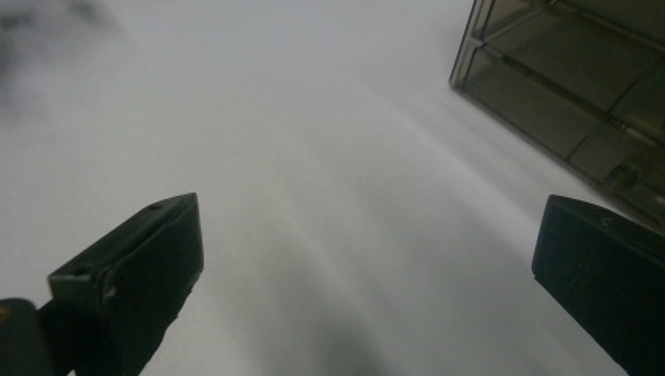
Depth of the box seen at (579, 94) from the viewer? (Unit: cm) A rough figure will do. 16 cm
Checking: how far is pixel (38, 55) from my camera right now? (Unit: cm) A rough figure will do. 27 cm
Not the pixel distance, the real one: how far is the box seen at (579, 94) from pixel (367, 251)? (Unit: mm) 122 mm
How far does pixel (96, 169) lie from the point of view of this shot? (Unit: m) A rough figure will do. 0.20 m
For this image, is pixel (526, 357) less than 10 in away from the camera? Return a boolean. true
